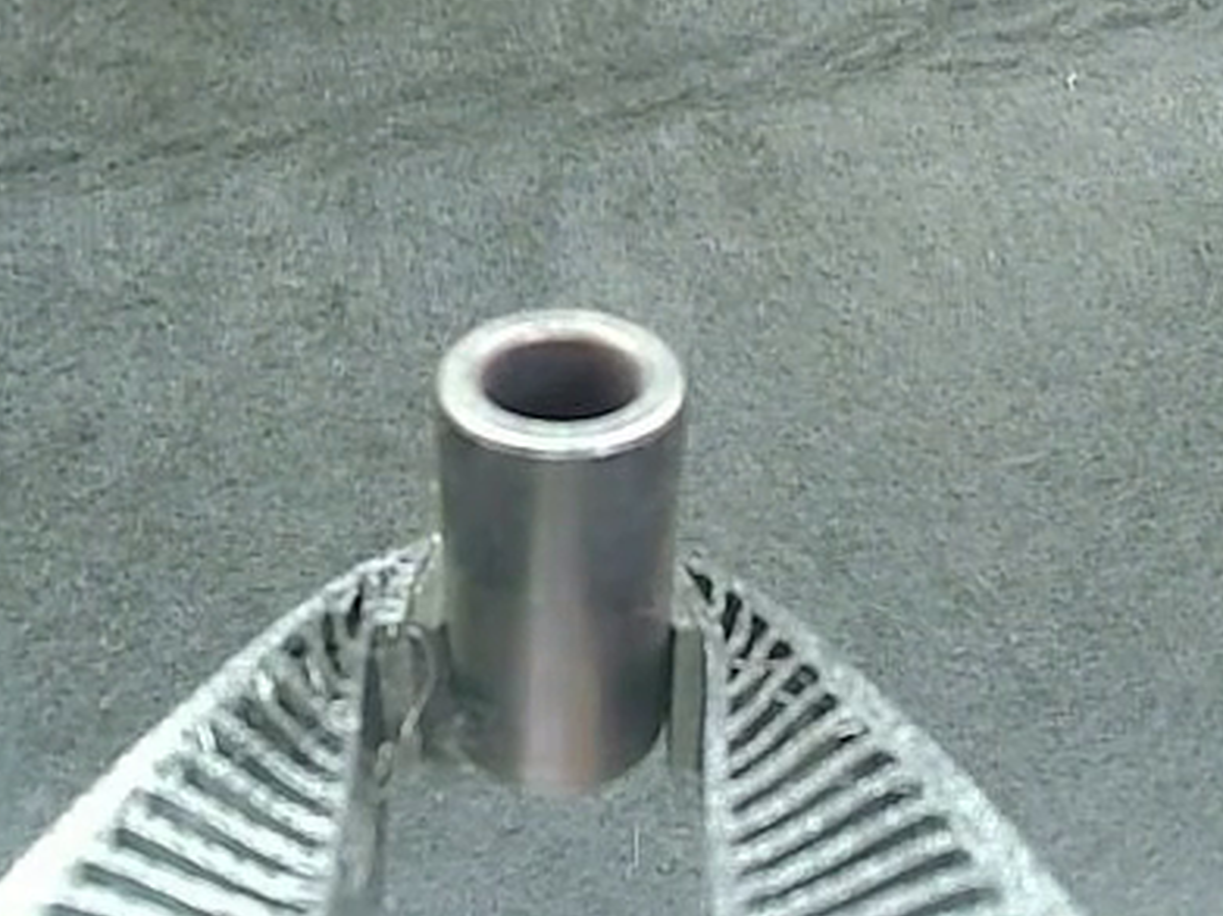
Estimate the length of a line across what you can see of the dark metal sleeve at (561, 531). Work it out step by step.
Actual span ≈ 4.0 cm
Endpoints: (561, 311), (561, 792)
Apparent span = 792 - 311 = 481 px
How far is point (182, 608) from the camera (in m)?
0.205
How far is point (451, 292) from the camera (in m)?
0.232
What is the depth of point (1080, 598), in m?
0.221
